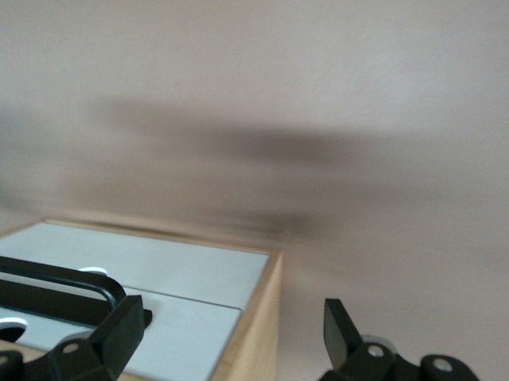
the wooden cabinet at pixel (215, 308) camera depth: 25.4 cm
